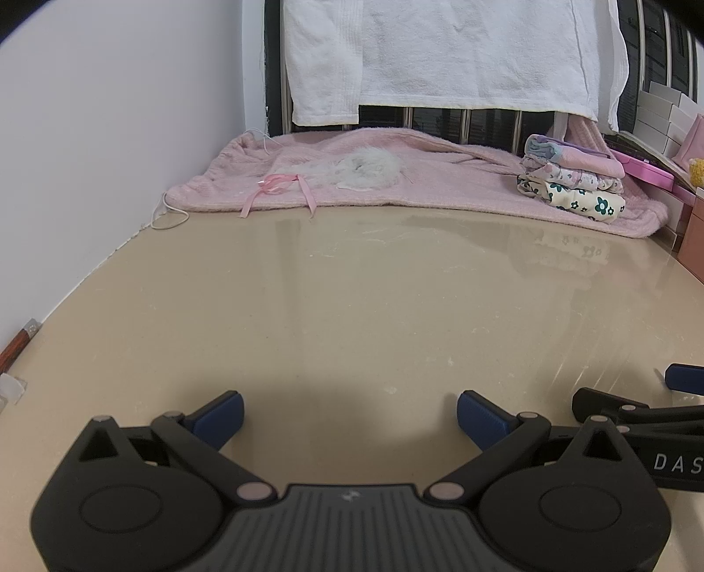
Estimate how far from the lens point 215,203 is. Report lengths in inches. Roughly 15.9 inches from the viewpoint.
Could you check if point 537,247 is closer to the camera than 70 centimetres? yes
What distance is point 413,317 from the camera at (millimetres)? Approximately 223 millimetres.
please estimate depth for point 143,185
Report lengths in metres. The camera is 0.367 metres from point 143,185.
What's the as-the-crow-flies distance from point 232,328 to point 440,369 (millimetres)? ~136 millimetres
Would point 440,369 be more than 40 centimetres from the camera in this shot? no
